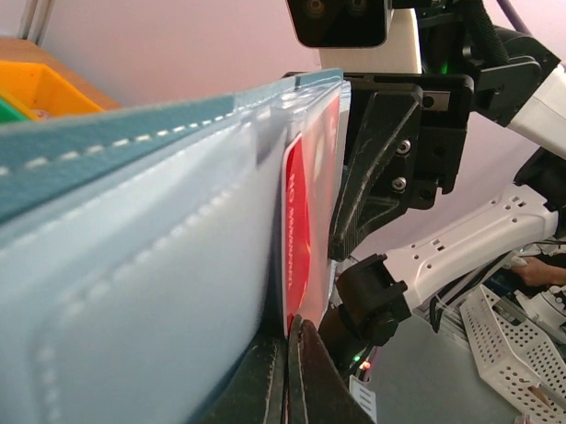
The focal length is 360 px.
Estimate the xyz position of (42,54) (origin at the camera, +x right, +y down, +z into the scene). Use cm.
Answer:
(-46.8, -30.6, 69.7)

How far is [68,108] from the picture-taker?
1.649ft

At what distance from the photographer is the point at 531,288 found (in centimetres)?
128.4

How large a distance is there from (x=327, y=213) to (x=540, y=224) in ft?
1.238

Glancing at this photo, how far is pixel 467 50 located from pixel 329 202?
0.610 feet

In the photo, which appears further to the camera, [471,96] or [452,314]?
[452,314]

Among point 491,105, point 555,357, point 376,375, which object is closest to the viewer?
point 491,105

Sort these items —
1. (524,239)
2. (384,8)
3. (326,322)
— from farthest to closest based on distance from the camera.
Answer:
(326,322), (524,239), (384,8)

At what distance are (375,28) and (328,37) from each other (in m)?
0.021

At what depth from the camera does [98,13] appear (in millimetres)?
689

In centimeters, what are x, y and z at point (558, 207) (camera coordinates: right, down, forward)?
(30.3, -0.5, 39.1)

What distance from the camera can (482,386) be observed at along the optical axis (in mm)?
676

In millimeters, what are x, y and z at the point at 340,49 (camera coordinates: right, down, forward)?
(28, -79, 175)

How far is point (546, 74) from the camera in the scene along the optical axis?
259 mm

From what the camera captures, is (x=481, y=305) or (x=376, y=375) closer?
(x=376, y=375)

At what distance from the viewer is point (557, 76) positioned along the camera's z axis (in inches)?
10.39

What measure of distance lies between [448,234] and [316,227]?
367 millimetres

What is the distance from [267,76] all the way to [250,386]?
67.3 cm

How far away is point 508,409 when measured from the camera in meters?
0.661

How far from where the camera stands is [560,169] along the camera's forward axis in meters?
0.406

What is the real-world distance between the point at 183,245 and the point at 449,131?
0.533 feet

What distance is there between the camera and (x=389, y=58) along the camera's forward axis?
0.576 feet
